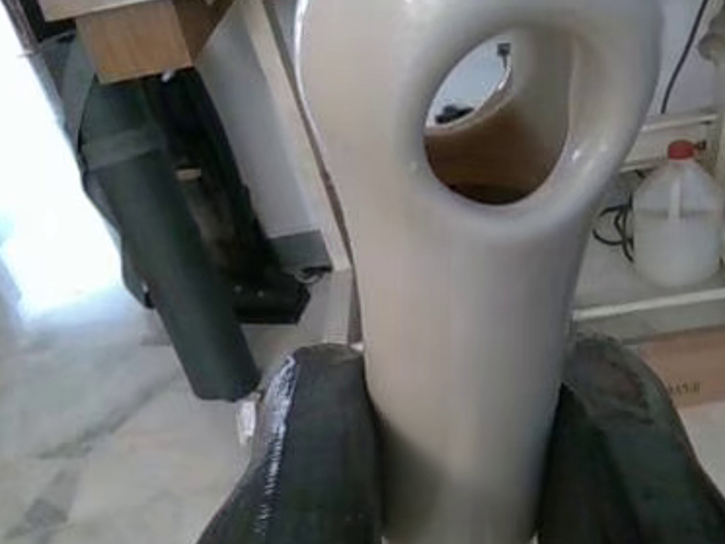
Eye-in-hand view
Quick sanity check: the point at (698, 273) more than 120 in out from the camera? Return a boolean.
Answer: false
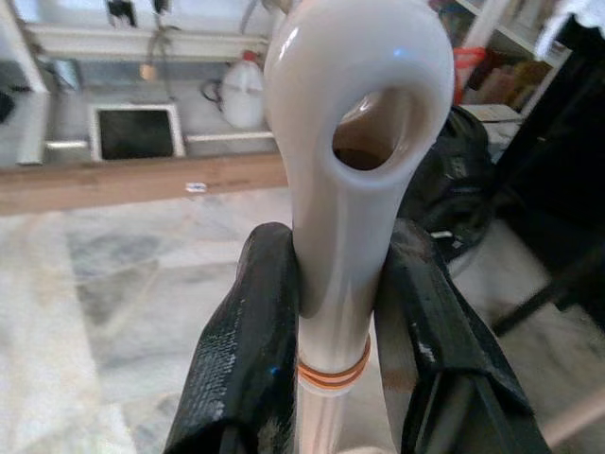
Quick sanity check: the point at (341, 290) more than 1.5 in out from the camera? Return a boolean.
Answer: true
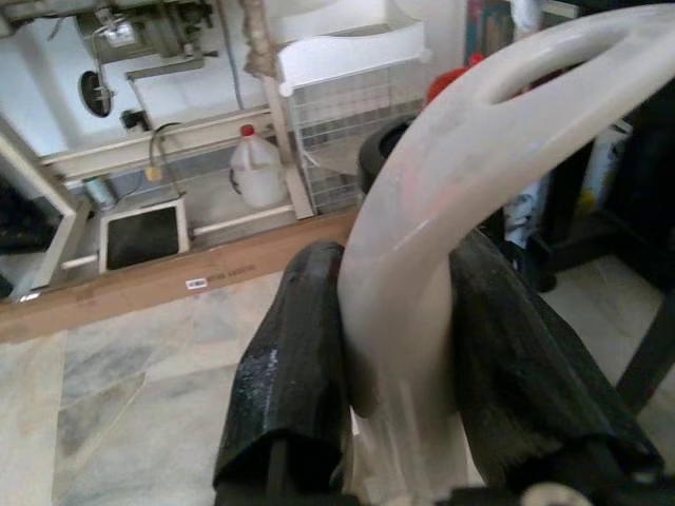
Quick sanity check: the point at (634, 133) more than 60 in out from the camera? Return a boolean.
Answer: false
